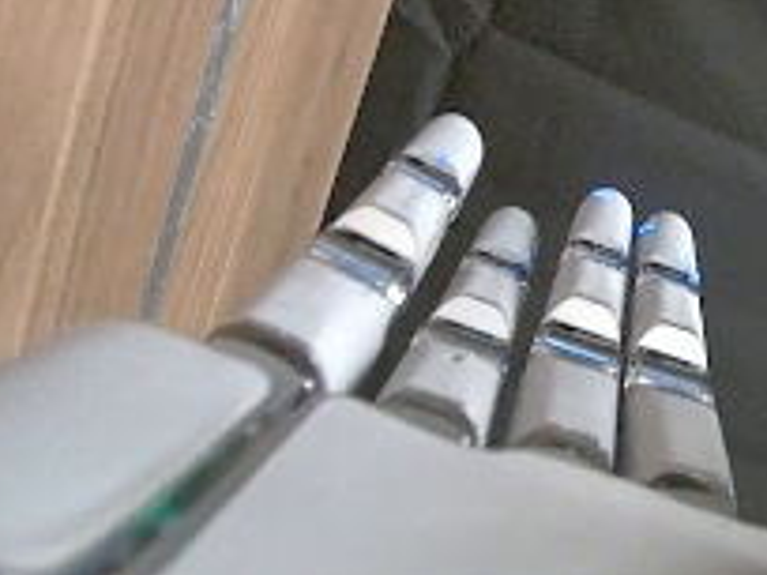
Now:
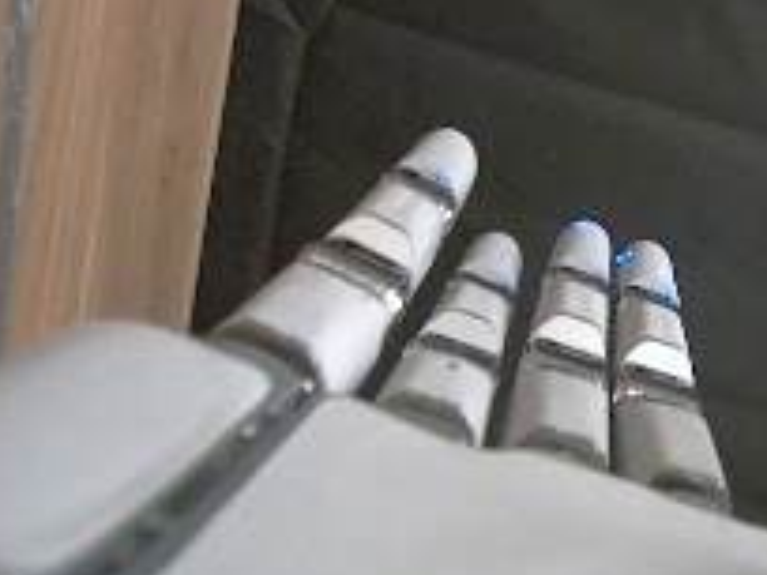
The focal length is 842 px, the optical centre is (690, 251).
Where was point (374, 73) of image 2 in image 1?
[519, 101]
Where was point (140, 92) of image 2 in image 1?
[300, 100]
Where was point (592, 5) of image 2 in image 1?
[760, 59]
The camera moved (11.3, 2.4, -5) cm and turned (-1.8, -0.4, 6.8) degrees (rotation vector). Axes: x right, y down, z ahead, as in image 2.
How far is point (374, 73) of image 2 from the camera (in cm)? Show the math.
In image 1: (519, 101)
Lens distortion: small, but non-square pixels can throw off triangulation
Depth by eye ≈ 64.3 cm
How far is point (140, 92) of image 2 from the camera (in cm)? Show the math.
In image 1: (300, 100)
Lens distortion: small, but non-square pixels can throw off triangulation
Depth by eye ≈ 50.2 cm
